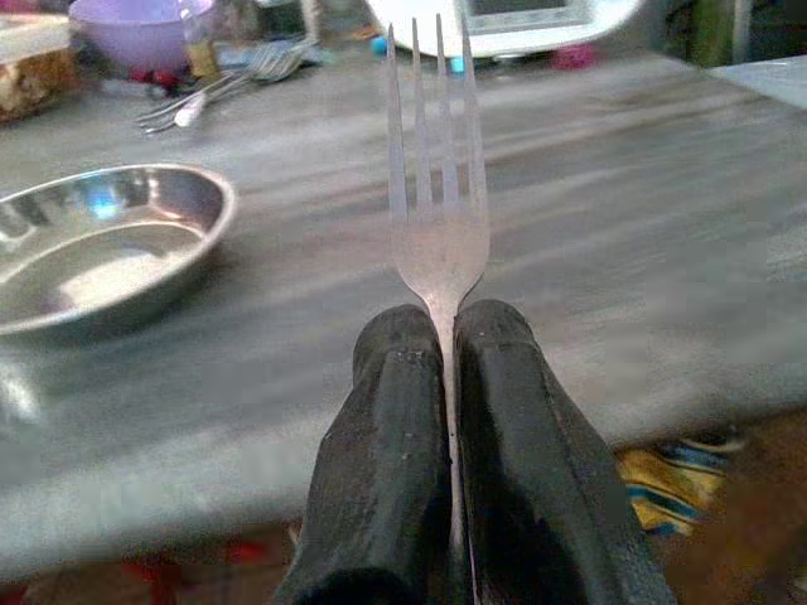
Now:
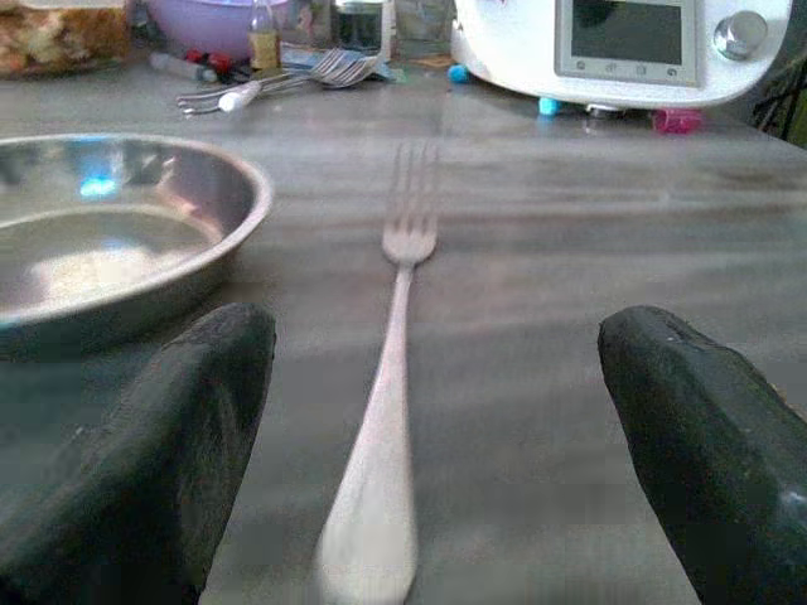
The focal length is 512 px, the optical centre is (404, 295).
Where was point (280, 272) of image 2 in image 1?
[257, 250]
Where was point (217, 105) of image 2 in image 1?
[173, 120]
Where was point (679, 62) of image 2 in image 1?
[563, 4]
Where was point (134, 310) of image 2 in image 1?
[162, 294]
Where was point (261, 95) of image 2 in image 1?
[208, 102]
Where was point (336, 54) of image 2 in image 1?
[266, 48]
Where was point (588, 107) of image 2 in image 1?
[495, 59]
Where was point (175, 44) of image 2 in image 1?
[119, 66]
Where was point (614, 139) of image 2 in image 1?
[519, 85]
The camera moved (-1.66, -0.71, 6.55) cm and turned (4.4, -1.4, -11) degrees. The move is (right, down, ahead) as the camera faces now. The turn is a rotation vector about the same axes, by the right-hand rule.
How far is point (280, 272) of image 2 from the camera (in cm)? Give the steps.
In image 1: (257, 250)
Lens distortion: small
Corrected for the turn = (257, 250) rotated by (-4.4, 1.4, 11) degrees = (279, 264)
Disparity in y = 264 - 272 = -8 px, too small to triangulate
Estimated depth ~ 18.3 cm
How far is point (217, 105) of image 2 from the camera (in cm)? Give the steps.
In image 1: (173, 120)
Lens distortion: small
Corrected for the turn = (173, 120) rotated by (-4.4, 1.4, 11) degrees = (226, 126)
Disparity in y = 126 - 105 = 21 px
Pixels from centre = 126 - 295 = -169 px
Depth = (focal length * move down - pixels from centre * move ahead) / disparity = (512 * (-0.71) - (-169) * 6.55) / 21 = (-363.52 - (-1106.95)) / 21 = 743.43 / 21 = 35.4 cm
